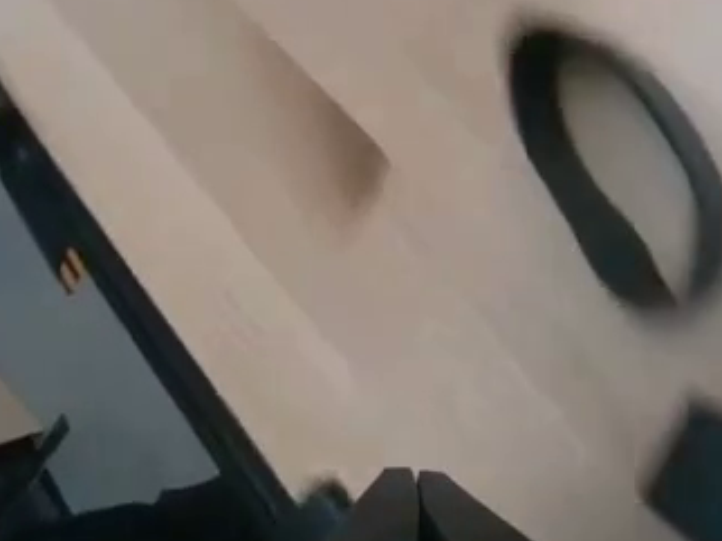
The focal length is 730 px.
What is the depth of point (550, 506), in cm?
15.6
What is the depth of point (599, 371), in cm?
14.4
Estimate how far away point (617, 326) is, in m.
0.140
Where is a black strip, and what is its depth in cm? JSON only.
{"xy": [608, 241], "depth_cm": 13.9}
